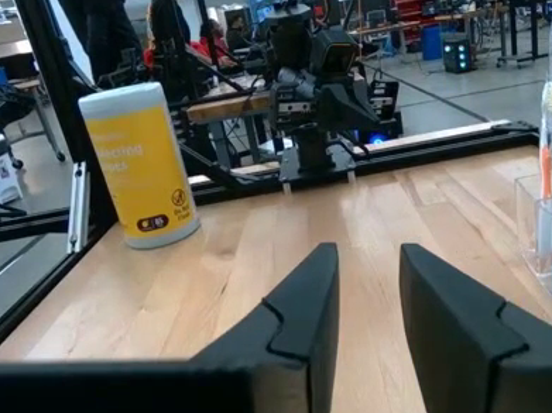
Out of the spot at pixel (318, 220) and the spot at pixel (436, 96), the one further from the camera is the spot at pixel (436, 96).
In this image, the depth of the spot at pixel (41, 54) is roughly 71.1 cm.
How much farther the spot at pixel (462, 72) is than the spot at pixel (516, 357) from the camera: 589.7 cm.
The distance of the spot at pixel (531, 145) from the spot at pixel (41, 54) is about 77.7 cm.
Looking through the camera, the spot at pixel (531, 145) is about 70.8 cm away.
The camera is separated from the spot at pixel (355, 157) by 78.2 cm.
